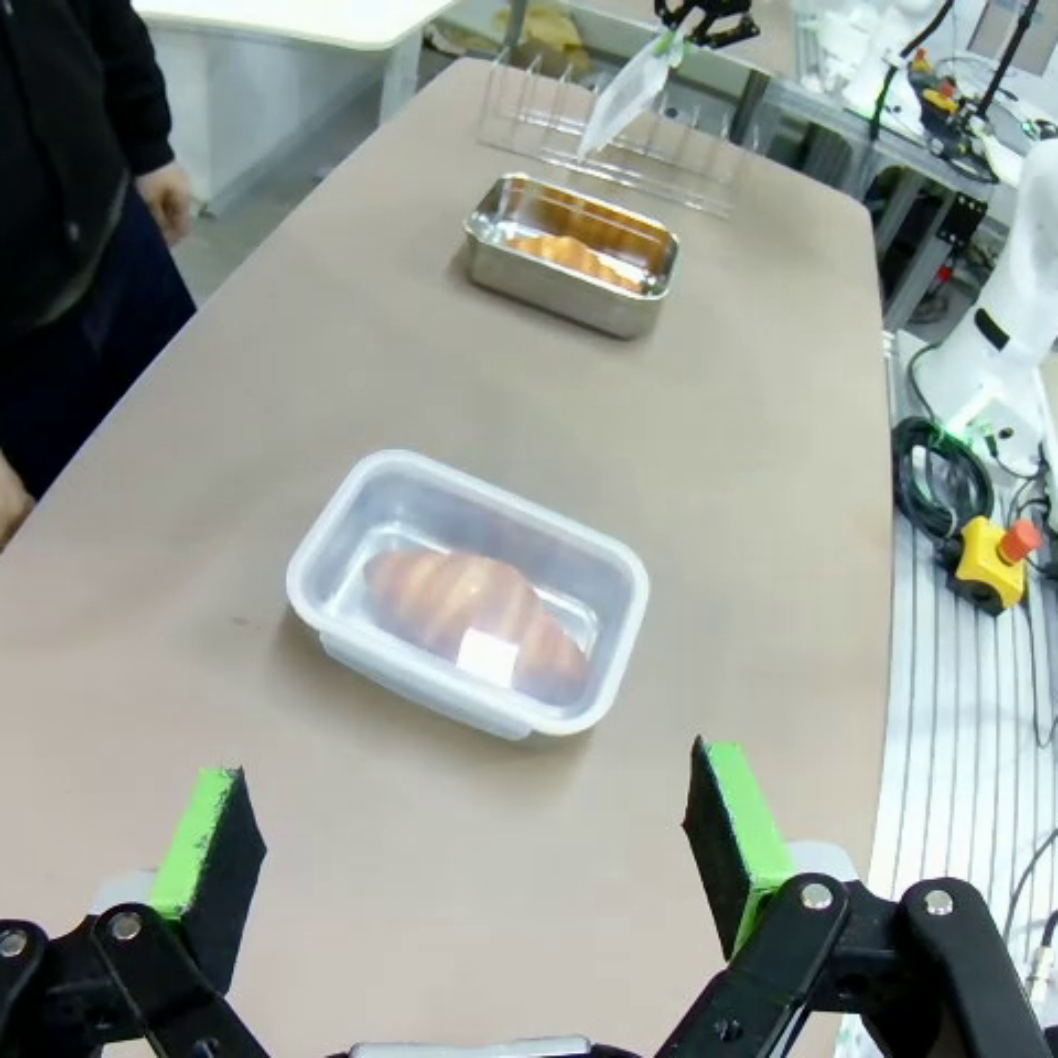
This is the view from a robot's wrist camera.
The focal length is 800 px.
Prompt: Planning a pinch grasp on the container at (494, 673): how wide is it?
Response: 0.136 metres

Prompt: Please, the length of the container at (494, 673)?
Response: 0.197 metres

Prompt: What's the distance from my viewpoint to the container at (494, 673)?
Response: 0.450 metres

